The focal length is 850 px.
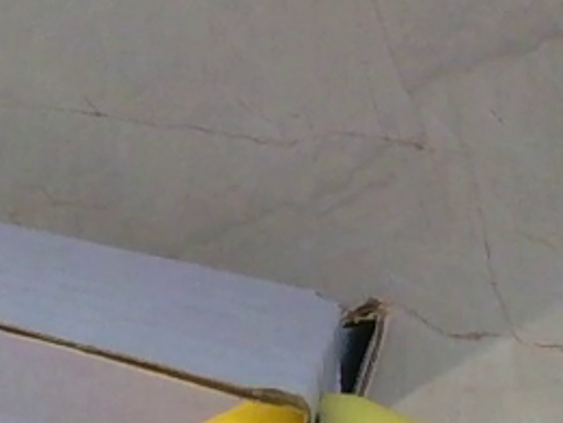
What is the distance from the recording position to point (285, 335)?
9.7 cm

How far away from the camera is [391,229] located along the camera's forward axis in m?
0.239

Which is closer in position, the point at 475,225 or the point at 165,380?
the point at 165,380

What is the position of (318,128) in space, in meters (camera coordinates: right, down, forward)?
(0.011, -0.024, 0.245)

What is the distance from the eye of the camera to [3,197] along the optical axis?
0.257m

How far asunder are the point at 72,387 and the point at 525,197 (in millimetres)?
164

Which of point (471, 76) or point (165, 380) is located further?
point (471, 76)

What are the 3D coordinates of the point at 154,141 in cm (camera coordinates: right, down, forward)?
(-3.8, -2.1, 25.2)

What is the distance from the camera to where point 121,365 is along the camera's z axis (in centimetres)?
9.6

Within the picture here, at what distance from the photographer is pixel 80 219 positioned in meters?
0.252

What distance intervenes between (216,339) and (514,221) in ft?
0.510

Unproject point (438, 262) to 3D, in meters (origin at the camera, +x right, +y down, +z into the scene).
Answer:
(0.044, 0.014, 0.236)

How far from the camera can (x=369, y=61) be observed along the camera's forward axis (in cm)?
24.5

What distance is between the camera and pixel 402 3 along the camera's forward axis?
24.5 cm

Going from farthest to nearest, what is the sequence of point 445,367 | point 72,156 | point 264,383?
1. point 72,156
2. point 445,367
3. point 264,383

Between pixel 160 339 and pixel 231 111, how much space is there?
15.8 cm

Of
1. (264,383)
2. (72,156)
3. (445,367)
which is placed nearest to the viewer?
(264,383)

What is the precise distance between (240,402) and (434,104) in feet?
0.543

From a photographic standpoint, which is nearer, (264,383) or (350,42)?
(264,383)

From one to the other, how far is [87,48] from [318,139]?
0.077 meters

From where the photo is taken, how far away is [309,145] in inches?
9.64

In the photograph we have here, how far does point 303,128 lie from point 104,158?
0.060 metres

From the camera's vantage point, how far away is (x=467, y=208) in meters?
0.236
